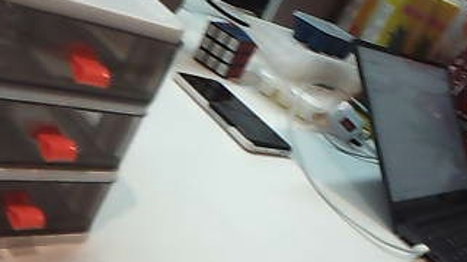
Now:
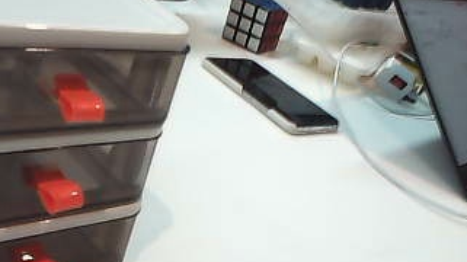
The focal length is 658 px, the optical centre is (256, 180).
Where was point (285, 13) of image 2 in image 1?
[255, 46]
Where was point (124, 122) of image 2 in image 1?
[119, 96]
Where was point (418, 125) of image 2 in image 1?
[361, 165]
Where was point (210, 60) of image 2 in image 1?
[181, 75]
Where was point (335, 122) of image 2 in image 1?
[288, 149]
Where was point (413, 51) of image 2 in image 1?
[365, 99]
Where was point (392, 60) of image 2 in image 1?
[344, 104]
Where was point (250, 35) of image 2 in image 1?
[220, 60]
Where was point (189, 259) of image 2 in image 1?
[148, 236]
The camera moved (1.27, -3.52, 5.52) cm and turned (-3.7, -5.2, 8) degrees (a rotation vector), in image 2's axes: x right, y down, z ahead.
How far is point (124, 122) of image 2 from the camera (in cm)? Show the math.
Match in image 1: (119, 96)
Lens distortion: small
Without the rotation = (119, 96) rotated by (3.7, 5.2, -8) degrees = (166, 70)
Parallax in y = 70 - 122 = -52 px
Pixels from centre = 70 - 180 = -110 px
Depth = (focal length × move down - pixels from centre × move ahead) / parallax = (658 × (-3.52) - (-110) × 5.52) / (-52) = (-2316.16 - (-607.2)) / (-52) = -1708.96 / (-52) = 32.9 cm
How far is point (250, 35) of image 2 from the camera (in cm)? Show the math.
Match in image 1: (220, 60)
Lens distortion: small
Without the rotation = (220, 60) rotated by (3.7, 5.2, -8) degrees = (260, 18)
Parallax in y = 18 - 35 = -17 px
Pixels from centre = 18 - 180 = -162 px
Depth = (focal length × move down - pixels from centre × move ahead) / parallax = (658 × (-3.52) - (-162) × 5.52) / (-17) = (-2316.16 - (-894.24)) / (-17) = -1421.92 / (-17) = 83.6 cm
